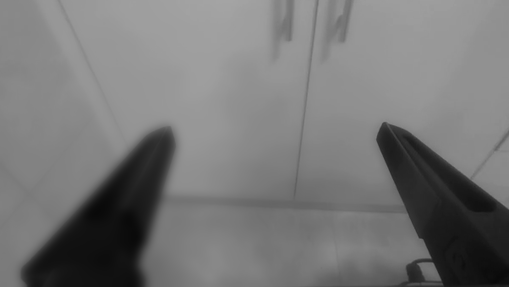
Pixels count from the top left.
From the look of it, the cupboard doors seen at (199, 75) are 45 cm from the camera.
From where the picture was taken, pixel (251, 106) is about 49 cm away.
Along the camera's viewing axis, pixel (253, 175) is 61 cm out.
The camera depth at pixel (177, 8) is 39 cm.
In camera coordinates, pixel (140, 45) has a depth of 43 cm.
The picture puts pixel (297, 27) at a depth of 39 cm.
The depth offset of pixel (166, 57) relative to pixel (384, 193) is -18 cm.
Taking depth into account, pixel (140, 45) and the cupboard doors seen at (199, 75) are 10 cm apart.
